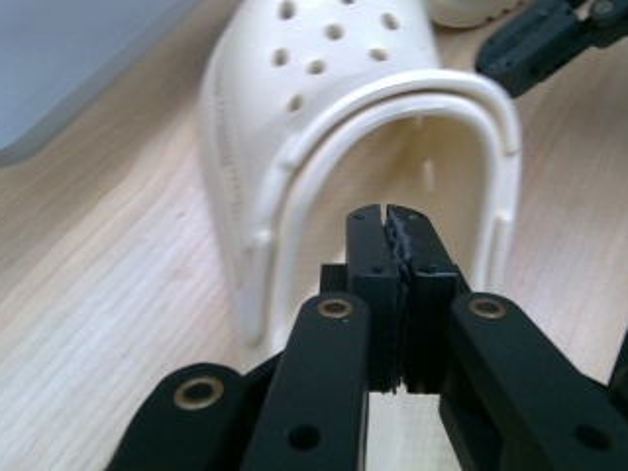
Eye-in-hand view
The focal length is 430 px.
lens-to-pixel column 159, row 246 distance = 196 mm
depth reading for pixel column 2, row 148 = 189 mm
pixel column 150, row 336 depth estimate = 184 mm
